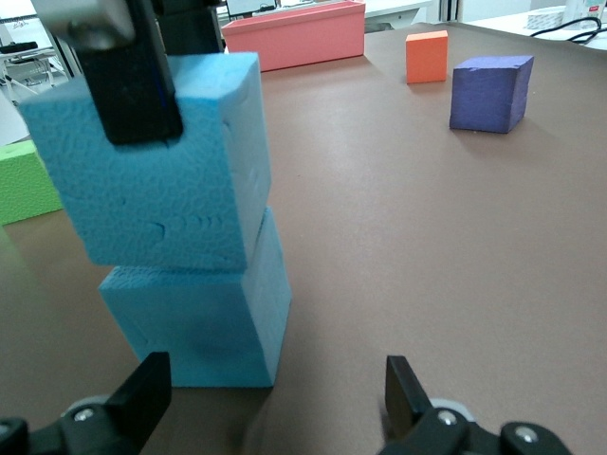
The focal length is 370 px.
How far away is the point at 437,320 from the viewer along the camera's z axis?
18.5cm

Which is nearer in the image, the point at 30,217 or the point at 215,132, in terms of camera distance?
the point at 215,132

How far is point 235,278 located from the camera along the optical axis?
135mm

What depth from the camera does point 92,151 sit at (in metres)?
0.109

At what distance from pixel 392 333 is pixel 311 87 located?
0.550 meters

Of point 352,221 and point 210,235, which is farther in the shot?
point 352,221

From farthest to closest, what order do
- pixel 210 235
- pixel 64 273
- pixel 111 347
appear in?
pixel 64 273, pixel 111 347, pixel 210 235

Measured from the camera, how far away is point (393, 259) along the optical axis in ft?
0.754

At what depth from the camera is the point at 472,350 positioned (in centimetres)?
16.8

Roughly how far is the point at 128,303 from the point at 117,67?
0.091m

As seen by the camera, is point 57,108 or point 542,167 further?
point 542,167

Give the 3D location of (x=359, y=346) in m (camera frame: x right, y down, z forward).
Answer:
(0.026, 0.058, 0.179)

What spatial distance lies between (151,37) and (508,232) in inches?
8.96

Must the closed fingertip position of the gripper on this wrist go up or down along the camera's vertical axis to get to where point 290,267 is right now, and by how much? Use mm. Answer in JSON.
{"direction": "up", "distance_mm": 35}

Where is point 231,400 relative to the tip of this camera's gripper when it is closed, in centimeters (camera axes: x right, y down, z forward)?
(-2.3, 1.8, 0.1)

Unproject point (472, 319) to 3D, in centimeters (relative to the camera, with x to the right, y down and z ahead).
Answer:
(8.3, 4.5, 18.2)

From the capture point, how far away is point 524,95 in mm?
368

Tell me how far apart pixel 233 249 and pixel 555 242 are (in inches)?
7.82

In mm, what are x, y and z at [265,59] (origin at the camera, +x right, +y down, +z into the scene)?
(-92, -382, 821)

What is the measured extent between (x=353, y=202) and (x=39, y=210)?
31.0 centimetres

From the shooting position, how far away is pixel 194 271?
0.464 feet

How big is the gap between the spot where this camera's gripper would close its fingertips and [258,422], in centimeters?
2.6

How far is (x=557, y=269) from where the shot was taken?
0.662ft

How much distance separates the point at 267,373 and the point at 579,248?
0.629ft

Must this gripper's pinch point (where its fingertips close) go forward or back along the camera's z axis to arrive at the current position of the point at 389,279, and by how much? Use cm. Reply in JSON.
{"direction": "forward", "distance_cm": 5.2}

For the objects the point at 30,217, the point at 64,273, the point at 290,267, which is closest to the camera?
the point at 290,267

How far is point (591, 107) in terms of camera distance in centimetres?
38.9
